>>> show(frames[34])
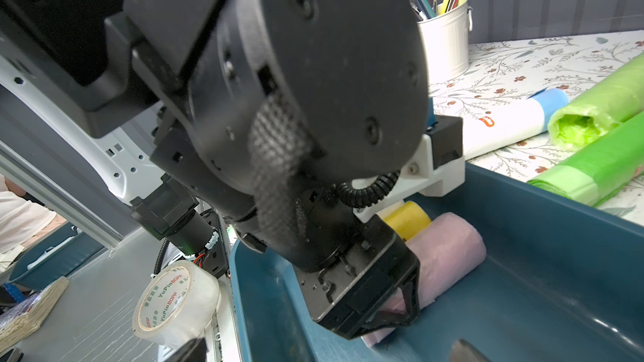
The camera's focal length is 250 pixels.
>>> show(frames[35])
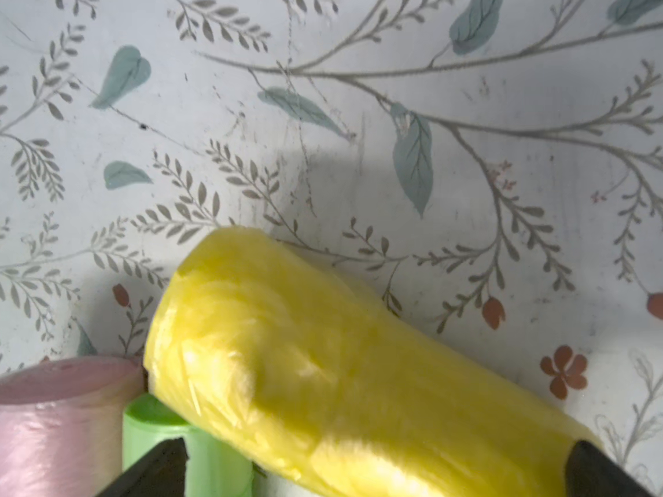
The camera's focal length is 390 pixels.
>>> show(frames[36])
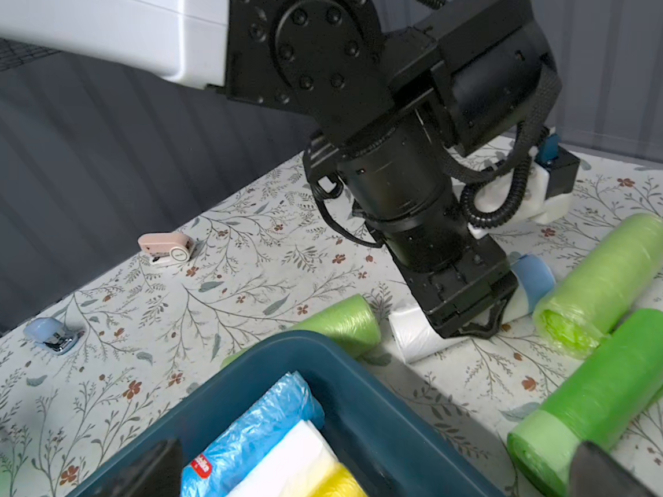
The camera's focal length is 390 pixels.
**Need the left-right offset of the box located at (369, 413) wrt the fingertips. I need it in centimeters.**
0.8 centimetres to the left.

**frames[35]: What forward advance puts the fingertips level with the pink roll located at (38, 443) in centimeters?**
1.8 centimetres.

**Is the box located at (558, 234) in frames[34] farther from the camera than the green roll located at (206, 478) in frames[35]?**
Yes.

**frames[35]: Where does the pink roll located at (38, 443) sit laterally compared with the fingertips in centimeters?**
10.6 centimetres to the left.

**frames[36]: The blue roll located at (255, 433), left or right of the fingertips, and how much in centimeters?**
8.9 centimetres to the left.

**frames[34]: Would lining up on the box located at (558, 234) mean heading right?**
Yes.

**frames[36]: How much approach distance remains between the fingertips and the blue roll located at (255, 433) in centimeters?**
12.7 centimetres.

